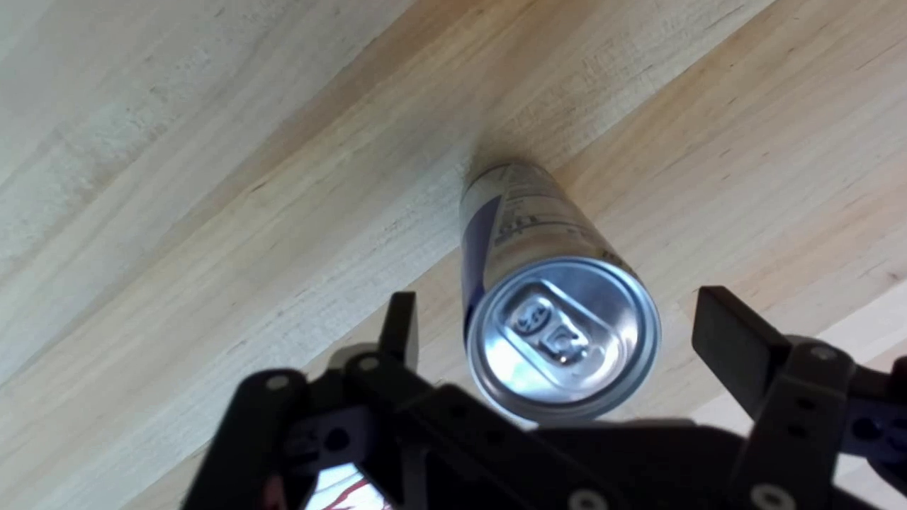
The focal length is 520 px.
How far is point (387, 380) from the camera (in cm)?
11.0
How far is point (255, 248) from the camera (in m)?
0.27
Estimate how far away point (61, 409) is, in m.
0.30
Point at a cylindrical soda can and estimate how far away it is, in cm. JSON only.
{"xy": [562, 326], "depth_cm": 14.3}
